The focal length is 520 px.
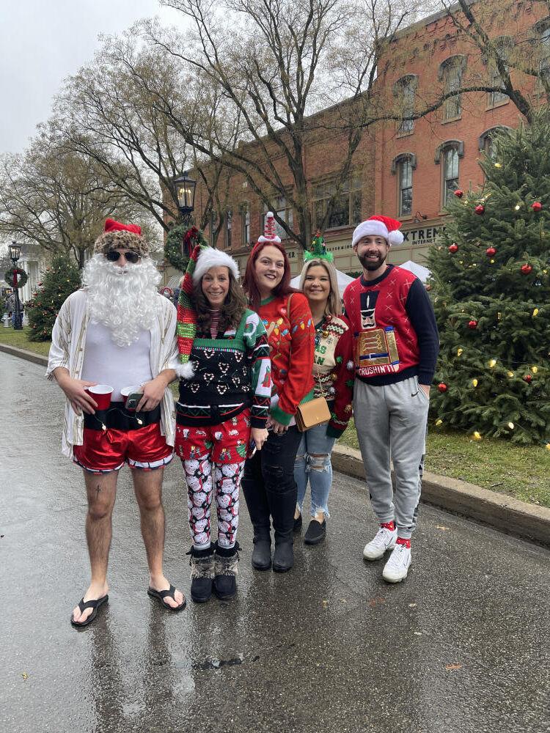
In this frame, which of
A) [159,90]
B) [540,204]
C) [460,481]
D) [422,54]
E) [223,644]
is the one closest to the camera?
[223,644]

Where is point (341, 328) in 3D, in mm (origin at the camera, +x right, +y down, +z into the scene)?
(426, -247, 3359)

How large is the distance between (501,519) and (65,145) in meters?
23.1

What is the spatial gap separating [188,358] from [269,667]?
1.51 m

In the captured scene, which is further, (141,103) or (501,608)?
(141,103)

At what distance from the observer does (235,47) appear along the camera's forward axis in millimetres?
16188

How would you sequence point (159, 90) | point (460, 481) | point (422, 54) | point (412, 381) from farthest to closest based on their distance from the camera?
point (159, 90) > point (422, 54) > point (460, 481) > point (412, 381)

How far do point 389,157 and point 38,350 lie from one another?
14.3 metres

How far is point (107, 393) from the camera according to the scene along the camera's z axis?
2.54 metres

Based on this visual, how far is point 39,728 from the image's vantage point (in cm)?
199

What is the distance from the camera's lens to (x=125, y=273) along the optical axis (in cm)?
264

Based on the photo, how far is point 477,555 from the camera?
340 centimetres

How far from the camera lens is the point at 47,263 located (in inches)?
1296

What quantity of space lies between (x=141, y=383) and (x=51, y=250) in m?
32.5

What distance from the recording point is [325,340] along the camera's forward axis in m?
3.37

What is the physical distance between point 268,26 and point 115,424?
16.8 m

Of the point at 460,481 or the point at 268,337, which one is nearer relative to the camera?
the point at 268,337

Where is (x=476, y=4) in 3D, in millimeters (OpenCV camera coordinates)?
(4565, -8208, 11859)

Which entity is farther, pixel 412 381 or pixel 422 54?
pixel 422 54

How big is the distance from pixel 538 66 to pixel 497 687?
1297cm

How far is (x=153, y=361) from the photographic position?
2701 millimetres

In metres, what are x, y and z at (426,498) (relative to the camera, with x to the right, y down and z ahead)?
(1.26, 1.10, 4.36)

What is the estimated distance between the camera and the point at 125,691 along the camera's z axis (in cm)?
219
